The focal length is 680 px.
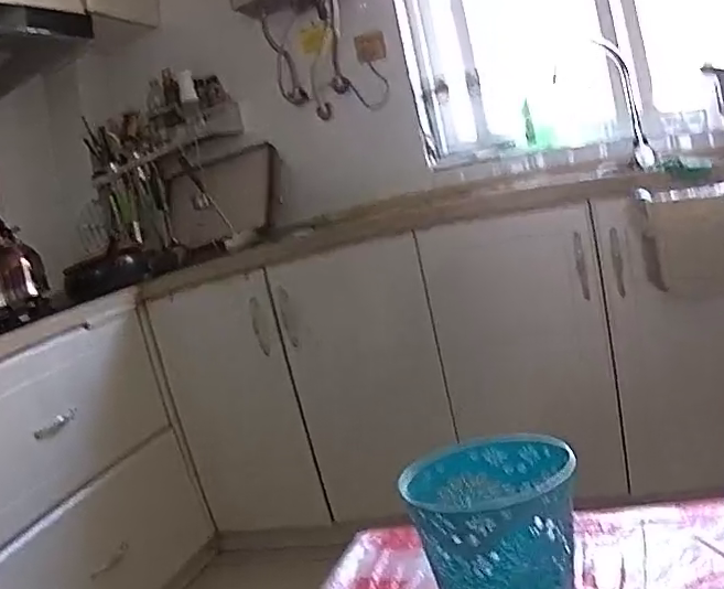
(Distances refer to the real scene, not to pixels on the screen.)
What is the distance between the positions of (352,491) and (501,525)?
48.76 inches

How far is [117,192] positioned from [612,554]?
1956 millimetres

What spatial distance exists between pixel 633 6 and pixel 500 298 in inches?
41.39

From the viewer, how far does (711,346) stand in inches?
50.08

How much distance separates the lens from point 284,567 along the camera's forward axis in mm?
1627

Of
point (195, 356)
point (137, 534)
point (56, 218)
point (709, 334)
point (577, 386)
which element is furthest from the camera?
point (56, 218)

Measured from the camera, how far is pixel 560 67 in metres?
1.836

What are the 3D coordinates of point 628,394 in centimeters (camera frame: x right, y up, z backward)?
(56.3, -19.9, -135.1)

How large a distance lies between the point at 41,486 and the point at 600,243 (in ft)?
4.132

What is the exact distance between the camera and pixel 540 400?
1424 millimetres

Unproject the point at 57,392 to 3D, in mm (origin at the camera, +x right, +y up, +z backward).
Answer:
(-682, -173, -1401)

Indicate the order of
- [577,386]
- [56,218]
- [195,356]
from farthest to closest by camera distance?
[56,218] → [195,356] → [577,386]

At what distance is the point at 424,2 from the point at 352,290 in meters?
1.015

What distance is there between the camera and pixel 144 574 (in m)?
1.500

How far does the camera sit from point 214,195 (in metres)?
2.093

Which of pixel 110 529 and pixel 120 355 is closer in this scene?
pixel 110 529

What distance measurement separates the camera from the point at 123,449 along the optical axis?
155.7 centimetres

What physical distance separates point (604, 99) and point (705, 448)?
1.036 metres

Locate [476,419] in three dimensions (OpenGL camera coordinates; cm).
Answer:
(25.5, -27.8, -148.1)

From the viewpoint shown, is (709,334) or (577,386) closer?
(709,334)

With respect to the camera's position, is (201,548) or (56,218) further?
(56,218)

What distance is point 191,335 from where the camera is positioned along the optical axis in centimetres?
169.0

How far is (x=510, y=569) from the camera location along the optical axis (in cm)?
44.3
